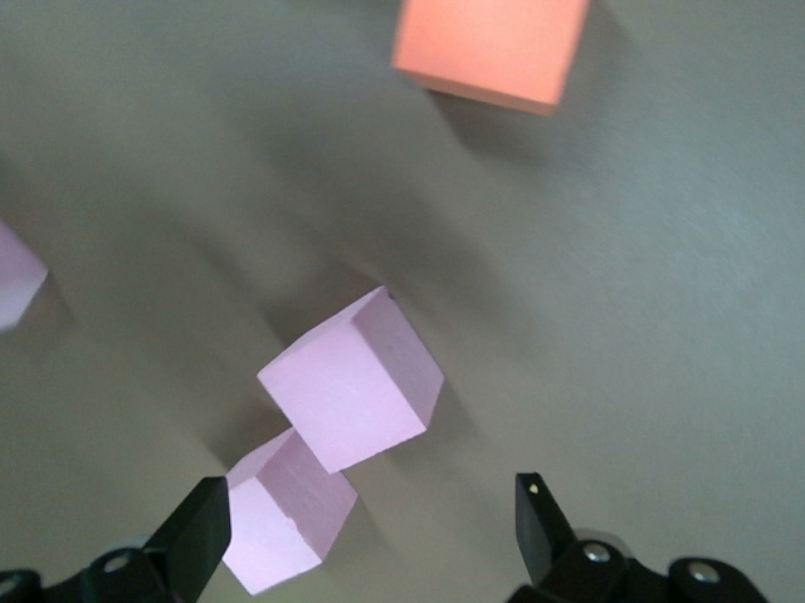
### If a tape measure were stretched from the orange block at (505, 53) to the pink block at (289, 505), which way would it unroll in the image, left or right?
left

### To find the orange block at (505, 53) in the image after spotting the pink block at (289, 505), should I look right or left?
right

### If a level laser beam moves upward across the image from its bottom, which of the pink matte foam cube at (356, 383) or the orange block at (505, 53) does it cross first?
the pink matte foam cube

